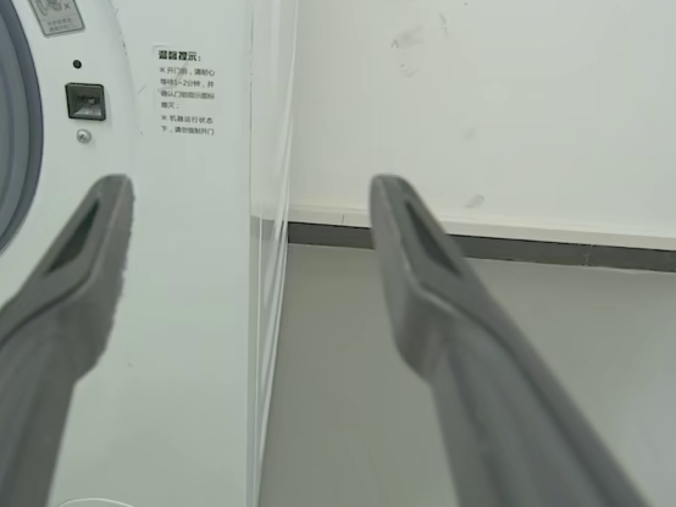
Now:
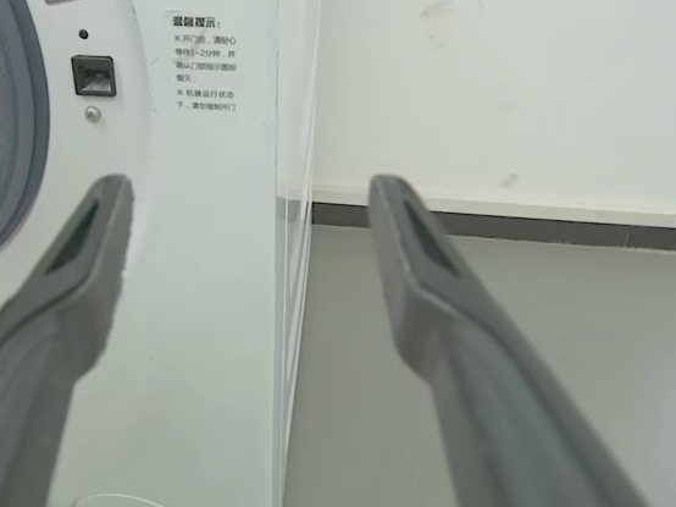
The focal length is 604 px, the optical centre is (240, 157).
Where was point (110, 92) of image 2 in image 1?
[100, 116]
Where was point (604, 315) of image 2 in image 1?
[565, 330]
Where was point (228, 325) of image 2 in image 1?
[206, 332]
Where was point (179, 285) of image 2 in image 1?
[161, 294]
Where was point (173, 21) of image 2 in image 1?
[159, 54]
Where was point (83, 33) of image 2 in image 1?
[77, 63]
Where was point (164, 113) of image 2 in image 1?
[149, 136]
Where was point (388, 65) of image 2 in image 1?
[361, 90]
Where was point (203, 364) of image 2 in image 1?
[182, 370]
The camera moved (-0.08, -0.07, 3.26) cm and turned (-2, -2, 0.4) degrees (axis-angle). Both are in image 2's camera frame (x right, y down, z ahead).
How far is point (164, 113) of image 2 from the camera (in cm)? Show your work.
Same point in image 1: (149, 136)
Lens distortion: small
Corrected for the turn = (149, 136) rotated by (2, 2, -0.4) degrees = (170, 116)
Disparity in x = 170 - 164 = 6 px, too small to triangulate
Estimated depth: about 30.3 cm
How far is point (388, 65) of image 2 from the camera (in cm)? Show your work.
Same point in image 1: (361, 90)
Lens distortion: small
Corrected for the turn = (361, 90) rotated by (2, 2, -0.4) degrees = (383, 67)
Disparity in x = 383 - 388 = -5 px, too small to triangulate
Estimated depth: about 87.4 cm
